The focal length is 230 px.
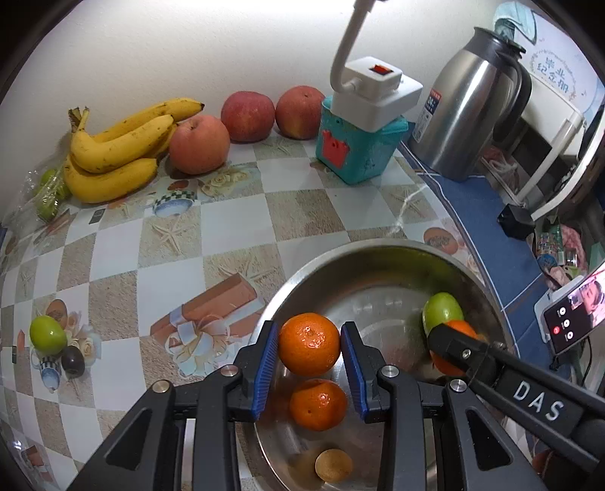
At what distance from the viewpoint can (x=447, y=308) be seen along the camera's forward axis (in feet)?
0.518

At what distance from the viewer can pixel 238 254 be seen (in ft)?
0.631

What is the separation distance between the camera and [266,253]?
196mm

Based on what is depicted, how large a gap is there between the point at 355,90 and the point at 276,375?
0.706 ft

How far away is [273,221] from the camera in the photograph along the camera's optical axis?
212 millimetres

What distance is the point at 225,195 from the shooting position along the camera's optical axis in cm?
22.1

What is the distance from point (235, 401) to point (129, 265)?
0.183m

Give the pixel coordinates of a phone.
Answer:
(574, 314)

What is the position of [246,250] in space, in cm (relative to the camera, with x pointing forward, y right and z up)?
(19.5, -5.1, 1.3)

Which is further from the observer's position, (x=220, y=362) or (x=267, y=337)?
(x=220, y=362)

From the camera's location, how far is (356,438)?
0.442 feet

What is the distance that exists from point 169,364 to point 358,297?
16.0 centimetres

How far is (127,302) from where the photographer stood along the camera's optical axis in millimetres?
156

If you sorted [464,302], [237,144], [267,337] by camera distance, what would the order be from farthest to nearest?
[237,144], [464,302], [267,337]

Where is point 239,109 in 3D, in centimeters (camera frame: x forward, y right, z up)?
(23.0, -8.2, 19.3)

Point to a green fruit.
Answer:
(47, 334)

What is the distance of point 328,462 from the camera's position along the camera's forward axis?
0.362 feet

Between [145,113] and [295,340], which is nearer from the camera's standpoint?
[295,340]

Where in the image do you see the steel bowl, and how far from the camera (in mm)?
(340,261), 169 mm

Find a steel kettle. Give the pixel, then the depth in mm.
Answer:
(472, 110), 208 mm

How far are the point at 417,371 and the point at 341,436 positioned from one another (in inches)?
3.21
